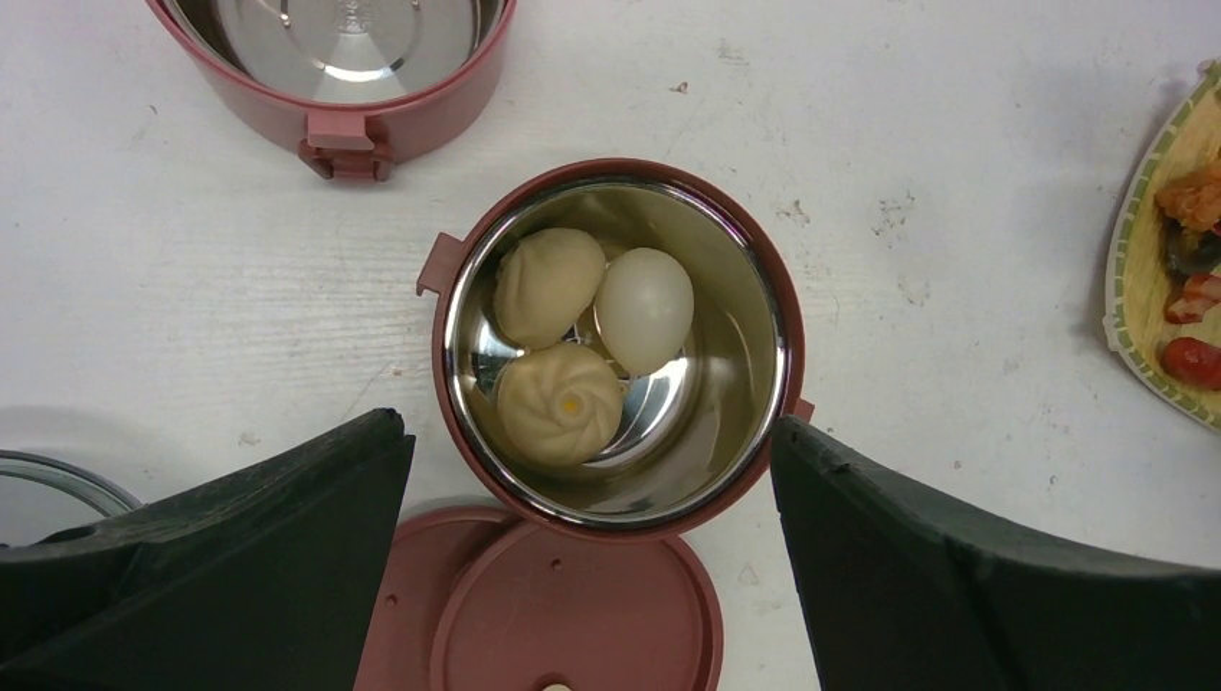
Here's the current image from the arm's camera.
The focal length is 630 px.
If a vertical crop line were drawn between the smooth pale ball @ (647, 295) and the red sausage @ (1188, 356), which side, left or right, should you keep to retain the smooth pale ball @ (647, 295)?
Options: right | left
left

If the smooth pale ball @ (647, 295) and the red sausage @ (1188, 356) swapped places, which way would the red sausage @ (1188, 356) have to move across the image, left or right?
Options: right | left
left

